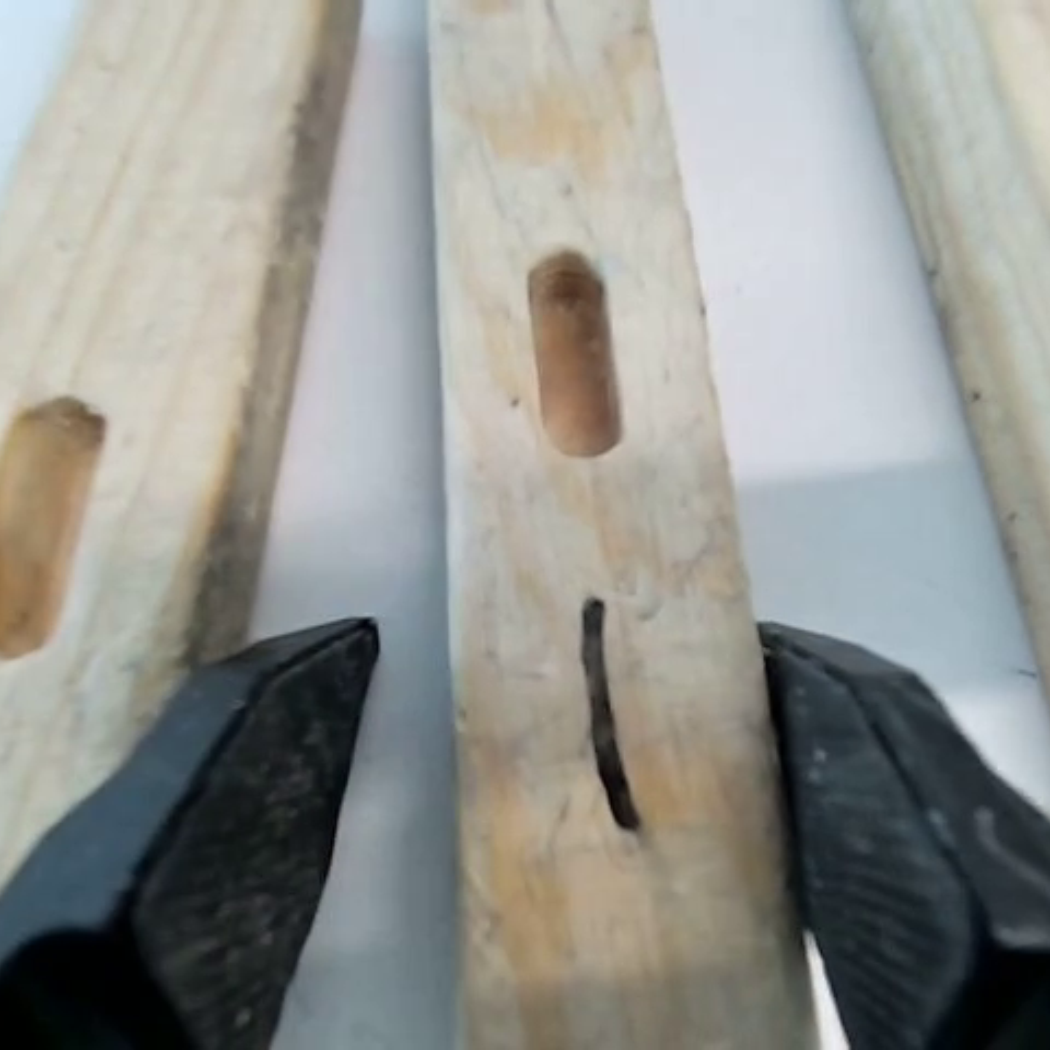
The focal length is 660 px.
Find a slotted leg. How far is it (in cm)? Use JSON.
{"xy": [558, 132], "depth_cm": 10.9}
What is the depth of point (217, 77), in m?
0.115
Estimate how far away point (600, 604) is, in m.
0.084
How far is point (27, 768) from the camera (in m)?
0.082
